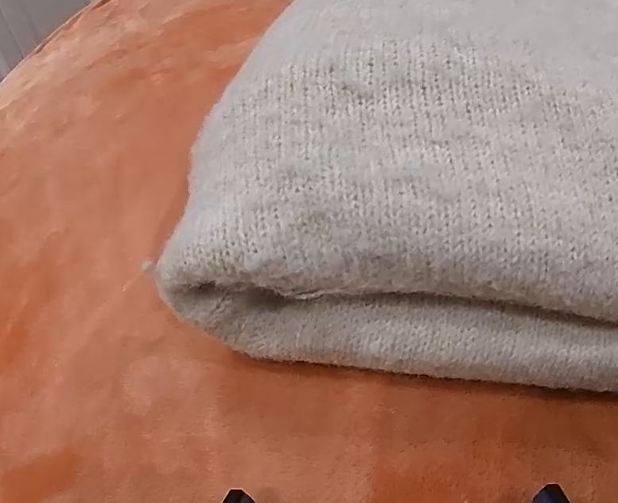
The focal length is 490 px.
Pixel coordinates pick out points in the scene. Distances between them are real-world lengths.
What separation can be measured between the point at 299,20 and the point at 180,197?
9.1 centimetres

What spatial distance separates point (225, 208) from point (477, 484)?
0.307 ft

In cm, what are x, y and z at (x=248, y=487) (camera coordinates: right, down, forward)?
(-1.8, 6.2, 12.1)

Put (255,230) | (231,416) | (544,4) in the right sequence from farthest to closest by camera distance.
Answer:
1. (544,4)
2. (231,416)
3. (255,230)

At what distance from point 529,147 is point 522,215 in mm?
20

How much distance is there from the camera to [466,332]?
0.384 feet

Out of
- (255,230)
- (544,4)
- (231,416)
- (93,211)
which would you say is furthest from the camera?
(93,211)

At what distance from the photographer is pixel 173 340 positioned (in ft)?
0.52

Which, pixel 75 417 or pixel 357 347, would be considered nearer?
pixel 357 347

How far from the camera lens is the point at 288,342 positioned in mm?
130

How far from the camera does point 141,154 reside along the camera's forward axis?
0.24 m

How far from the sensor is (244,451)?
0.419 ft

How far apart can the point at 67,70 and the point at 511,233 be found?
41.3 cm

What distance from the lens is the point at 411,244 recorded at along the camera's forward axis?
104mm

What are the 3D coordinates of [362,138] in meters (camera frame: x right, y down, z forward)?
(0.012, -0.028, 0.117)

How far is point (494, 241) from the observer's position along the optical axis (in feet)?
0.33

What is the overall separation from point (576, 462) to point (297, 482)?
0.249 feet

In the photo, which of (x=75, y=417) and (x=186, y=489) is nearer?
(x=186, y=489)

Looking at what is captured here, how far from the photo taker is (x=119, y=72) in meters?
0.34

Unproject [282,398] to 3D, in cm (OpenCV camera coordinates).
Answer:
(-0.8, 4.1, 13.6)

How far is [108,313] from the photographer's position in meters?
0.17

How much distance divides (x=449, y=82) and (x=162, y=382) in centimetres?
12.1
